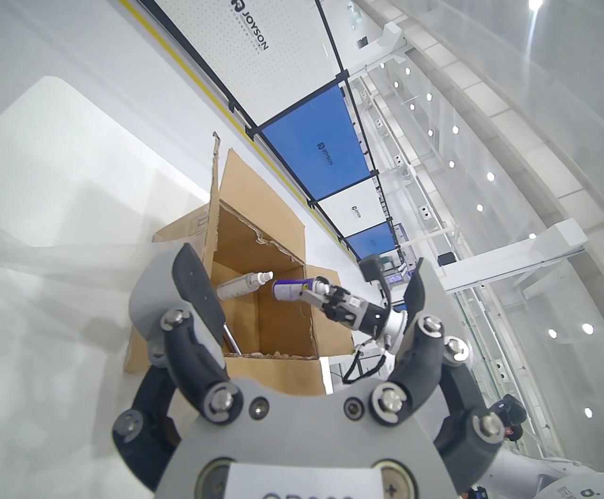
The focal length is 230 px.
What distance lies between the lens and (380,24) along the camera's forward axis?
19.156 feet

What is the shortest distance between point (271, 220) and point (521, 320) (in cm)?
838.5

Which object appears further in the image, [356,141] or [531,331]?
[531,331]

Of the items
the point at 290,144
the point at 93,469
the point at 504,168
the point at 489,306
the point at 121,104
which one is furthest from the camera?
the point at 489,306

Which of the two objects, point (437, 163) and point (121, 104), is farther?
point (437, 163)

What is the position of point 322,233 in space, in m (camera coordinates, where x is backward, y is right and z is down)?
(-3.814, 0.264, -0.276)

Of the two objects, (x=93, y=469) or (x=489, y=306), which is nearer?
(x=93, y=469)

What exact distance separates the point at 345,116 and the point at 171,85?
1.705 m

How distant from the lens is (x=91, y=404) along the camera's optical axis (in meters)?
0.255

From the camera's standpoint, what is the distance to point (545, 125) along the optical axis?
380.0 cm

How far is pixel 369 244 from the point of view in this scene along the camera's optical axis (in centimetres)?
493.7

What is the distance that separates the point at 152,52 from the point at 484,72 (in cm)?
633.5

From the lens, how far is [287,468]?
46mm

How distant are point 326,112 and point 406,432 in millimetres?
2827

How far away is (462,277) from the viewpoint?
502.8 cm

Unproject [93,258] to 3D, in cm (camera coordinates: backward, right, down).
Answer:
(-31.6, -31.4, 1.2)

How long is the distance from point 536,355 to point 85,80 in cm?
888.4

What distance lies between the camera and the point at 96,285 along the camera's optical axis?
0.309 metres

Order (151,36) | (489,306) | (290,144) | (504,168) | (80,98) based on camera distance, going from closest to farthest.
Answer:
(80,98) → (151,36) → (290,144) → (504,168) → (489,306)

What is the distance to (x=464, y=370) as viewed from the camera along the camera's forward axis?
0.076m

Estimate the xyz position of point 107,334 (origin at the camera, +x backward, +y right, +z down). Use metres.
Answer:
(-0.300, -0.279, 0.119)

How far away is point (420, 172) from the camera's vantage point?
271.33 inches

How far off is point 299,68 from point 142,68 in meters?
1.286
